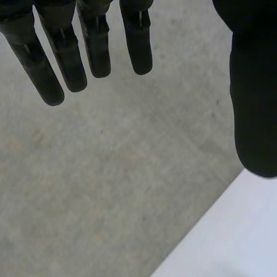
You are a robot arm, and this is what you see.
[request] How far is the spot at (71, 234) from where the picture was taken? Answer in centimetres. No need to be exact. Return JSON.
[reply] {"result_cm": 54}
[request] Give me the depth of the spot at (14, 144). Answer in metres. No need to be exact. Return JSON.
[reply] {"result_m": 0.55}
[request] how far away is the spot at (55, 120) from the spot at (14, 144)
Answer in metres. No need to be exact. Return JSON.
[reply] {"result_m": 0.11}
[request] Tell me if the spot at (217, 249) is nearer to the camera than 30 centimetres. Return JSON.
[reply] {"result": false}
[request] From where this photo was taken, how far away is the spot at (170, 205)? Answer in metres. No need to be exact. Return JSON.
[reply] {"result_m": 0.58}
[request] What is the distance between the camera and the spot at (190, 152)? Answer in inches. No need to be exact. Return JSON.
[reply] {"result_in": 24}
